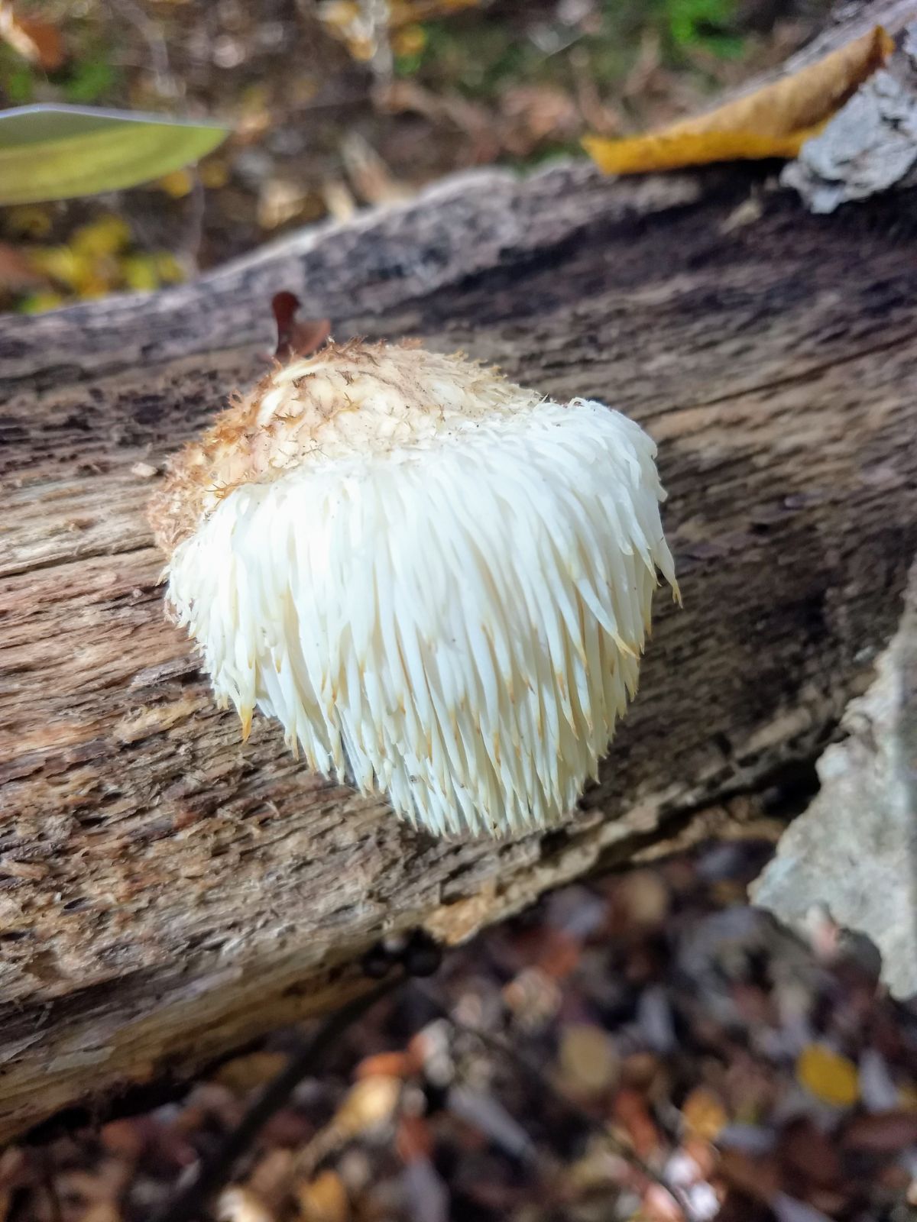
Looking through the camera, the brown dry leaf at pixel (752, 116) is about 0.29 meters away.
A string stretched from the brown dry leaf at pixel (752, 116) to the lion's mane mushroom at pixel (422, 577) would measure 0.23 meters.
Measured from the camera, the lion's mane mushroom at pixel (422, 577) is 0.16 meters away.
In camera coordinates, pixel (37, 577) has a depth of 0.22 meters.
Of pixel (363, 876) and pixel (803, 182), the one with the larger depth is pixel (803, 182).
